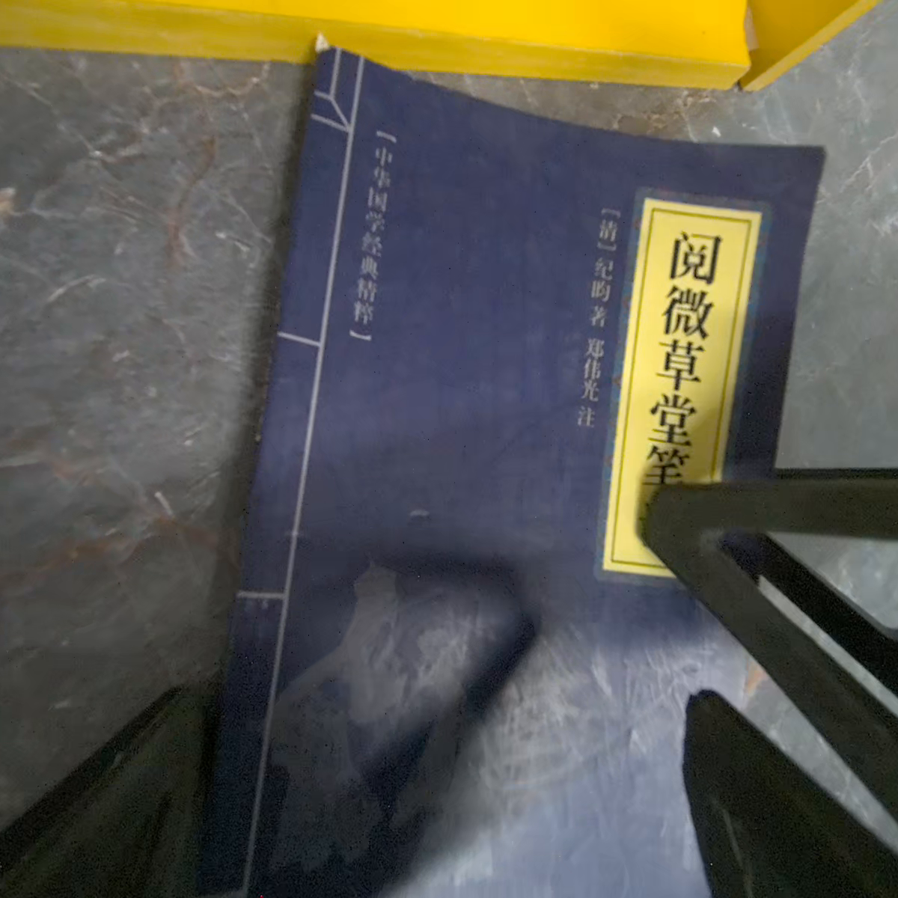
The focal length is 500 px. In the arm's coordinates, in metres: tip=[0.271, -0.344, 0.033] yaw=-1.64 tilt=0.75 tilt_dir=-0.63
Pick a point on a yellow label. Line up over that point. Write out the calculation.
Yellow label: at (697, 241)
Where the gripper would land: (398, 694)
Error right in the image ≈ 0.070 m
Error up in the image ≈ 0.102 m
Image right, in the arm's axes = (cos(yaw), sin(yaw)) = (cos(-1.64), sin(-1.64)) = (-0.069, -0.998)
Image up, in the arm's axes = (-sin(yaw), cos(yaw)) = (0.998, -0.069)
Move = error right · image right + error up · image up = 0.070 · (-0.069, -0.998) + 0.102 · (0.998, -0.069) = (0.097, -0.077) m
Target = tip + move = (0.271, -0.344) + (0.097, -0.077) = (0.368, -0.421) m
Distance to move = √(0.097² + (-0.077)²) = 0.124 m
Lined up already (within 0.02 m)? 0.124 ≥ 0.02, so no
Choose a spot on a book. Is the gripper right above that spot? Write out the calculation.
Book: at (543, 282)
Where the gripper would land: (398, 694)
Error right in the image ≈ 0.035 m
Error up in the image ≈ 0.092 m
Image right, in the arm's axes = (cos(yaw), sin(yaw)) = (cos(-1.64), sin(-1.64)) = (-0.069, -0.998)
Image up, in the arm's axes = (-sin(yaw), cos(yaw)) = (0.998, -0.069)
Move = error right · image right + error up · image up = 0.035 · (-0.069, -0.998) + 0.092 · (0.998, -0.069) = (0.089, -0.041) m
Target = tip + move = (0.271, -0.344) + (0.089, -0.041) = (0.360, -0.385) m
Distance to move = √(0.089² + (-0.041)²) = 0.098 m
Lined up (within 0.02 m)? 0.098 ≥ 0.02, so no
